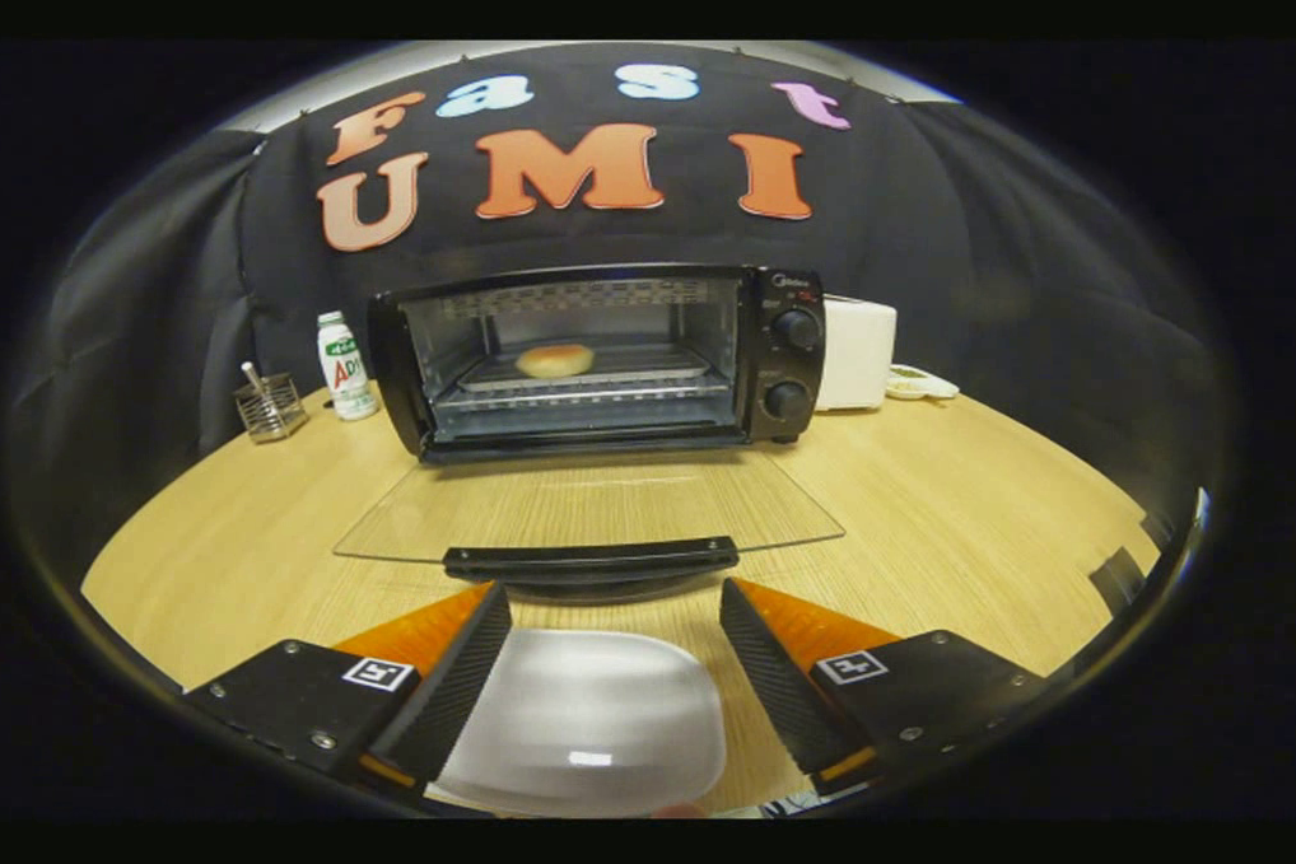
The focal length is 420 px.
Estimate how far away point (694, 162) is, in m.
0.60
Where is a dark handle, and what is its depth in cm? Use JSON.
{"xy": [587, 565], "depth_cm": 19.7}
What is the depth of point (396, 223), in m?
0.67
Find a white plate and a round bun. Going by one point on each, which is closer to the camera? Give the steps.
White plate: at (593, 739), depth ≈ 13.8 cm
Round bun: at (554, 362), depth ≈ 38.2 cm
Comparison: 13.8 < 38.2
Answer: white plate
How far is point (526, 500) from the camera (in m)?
0.33
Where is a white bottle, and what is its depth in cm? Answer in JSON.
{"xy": [339, 349], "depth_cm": 47.8}
